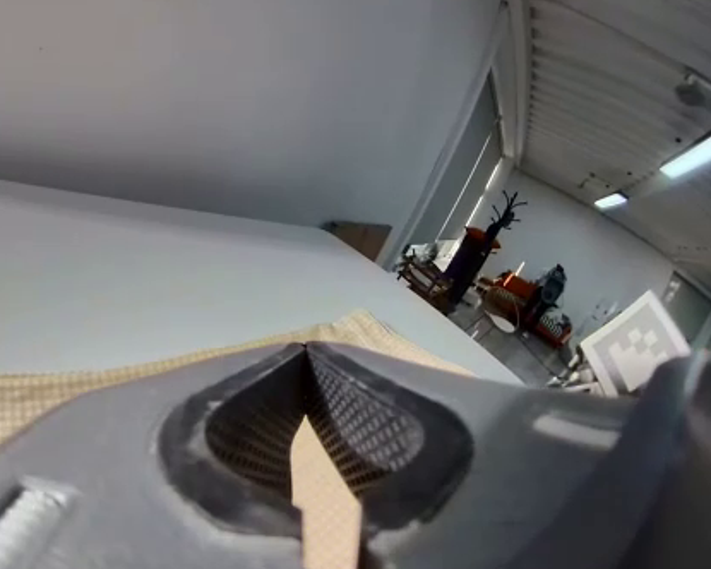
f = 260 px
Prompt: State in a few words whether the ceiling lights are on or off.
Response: Switched on

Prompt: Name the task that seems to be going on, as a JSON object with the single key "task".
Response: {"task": "handling a tan cloth on a white table with a gripper"}

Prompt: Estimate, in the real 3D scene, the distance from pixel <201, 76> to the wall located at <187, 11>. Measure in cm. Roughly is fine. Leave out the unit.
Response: 13

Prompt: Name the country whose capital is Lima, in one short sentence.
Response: Lima is the capital of Peru.

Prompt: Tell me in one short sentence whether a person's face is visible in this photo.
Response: No, no person's face is visible.

